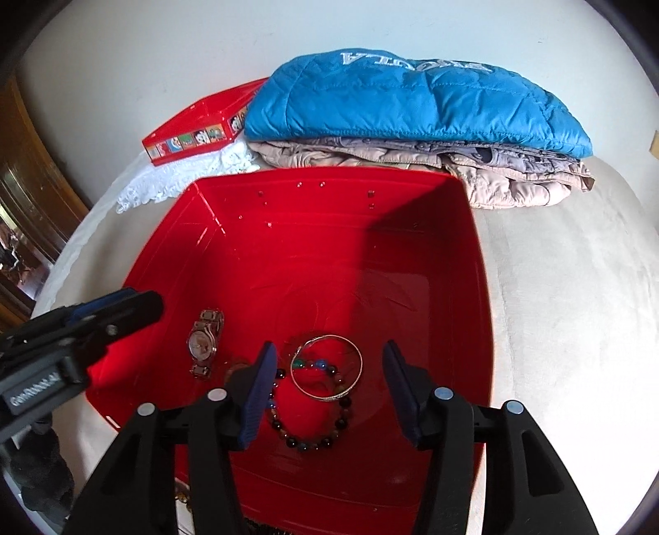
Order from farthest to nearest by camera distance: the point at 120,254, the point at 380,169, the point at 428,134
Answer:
the point at 120,254 > the point at 428,134 > the point at 380,169

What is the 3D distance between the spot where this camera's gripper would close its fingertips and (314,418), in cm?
6.1

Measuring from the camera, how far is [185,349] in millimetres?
191

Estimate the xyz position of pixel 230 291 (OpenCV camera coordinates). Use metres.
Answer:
(-0.090, 0.011, 0.219)

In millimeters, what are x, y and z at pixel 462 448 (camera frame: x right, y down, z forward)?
(35, 44, 49)

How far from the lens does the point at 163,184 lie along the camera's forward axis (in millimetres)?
334

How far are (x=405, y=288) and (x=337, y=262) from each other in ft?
0.205

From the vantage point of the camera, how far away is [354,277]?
20.8 cm

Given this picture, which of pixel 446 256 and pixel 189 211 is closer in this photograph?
pixel 446 256

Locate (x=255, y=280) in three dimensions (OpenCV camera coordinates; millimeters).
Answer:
(-67, 1, 222)

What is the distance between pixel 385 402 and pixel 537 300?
15.8 cm

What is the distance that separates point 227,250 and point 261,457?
198 millimetres

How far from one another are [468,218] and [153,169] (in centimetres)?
50.4

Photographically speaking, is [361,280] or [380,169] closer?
[380,169]

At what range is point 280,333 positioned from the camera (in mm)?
190

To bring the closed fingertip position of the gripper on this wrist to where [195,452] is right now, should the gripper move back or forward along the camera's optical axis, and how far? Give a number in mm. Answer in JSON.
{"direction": "back", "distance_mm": 79}

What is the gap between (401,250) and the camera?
0.213 meters

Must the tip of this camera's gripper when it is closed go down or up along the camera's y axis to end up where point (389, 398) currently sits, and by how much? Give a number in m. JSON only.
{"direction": "down", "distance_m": 0.042}

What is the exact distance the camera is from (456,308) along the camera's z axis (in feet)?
0.534

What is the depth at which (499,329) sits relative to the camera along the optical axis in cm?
16.1

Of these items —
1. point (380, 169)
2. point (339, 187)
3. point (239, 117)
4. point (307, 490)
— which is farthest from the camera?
point (239, 117)

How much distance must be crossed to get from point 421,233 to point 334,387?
0.150 metres

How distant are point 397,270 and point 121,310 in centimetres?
19.5

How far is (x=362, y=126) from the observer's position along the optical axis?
0.788 ft

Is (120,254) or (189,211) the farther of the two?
(120,254)

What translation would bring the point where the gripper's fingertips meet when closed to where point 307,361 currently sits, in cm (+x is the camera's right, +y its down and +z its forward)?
(-1.7, 2.1, 4.4)

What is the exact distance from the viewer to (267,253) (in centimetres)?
23.7
